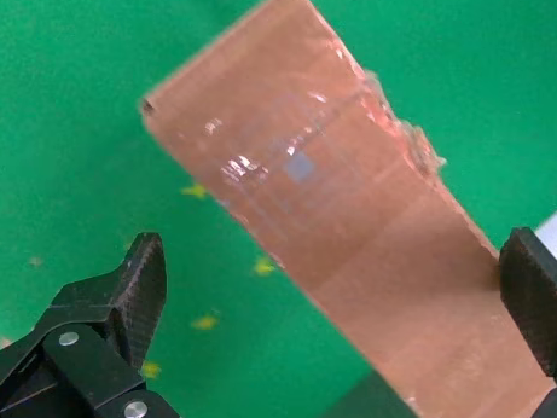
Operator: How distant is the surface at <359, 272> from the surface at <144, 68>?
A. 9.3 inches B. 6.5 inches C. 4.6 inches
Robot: A
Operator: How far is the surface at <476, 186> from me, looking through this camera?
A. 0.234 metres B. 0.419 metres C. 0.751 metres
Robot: B
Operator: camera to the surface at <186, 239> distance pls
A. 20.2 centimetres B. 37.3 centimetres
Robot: B
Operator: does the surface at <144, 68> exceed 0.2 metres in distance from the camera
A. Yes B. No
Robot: A
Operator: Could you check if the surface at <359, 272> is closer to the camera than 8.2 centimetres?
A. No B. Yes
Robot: A
